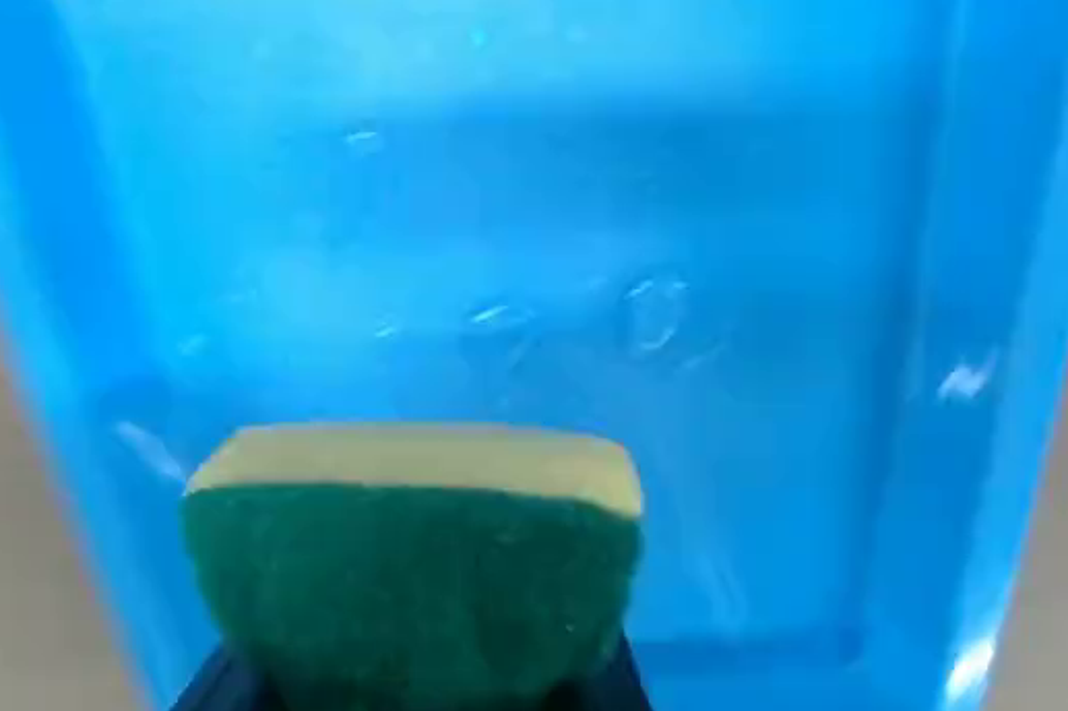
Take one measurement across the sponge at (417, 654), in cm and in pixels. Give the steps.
Actual size ≈ 5.4 cm
Opposite edges: (242, 654), (610, 654)
Size in the image = 610 - 242 = 368 px
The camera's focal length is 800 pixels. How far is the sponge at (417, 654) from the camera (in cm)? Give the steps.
Distance from the camera = focal length · actual size / size in the image = 800 · 5.4 / 368 = 11.7 cm
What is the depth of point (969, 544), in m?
0.219
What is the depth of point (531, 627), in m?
0.112
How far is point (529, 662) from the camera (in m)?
0.114
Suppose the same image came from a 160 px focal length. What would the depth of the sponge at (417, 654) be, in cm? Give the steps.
Distance from the camera = focal length · actual size / size in the image = 160 · 5.4 / 368 = 2.3 cm
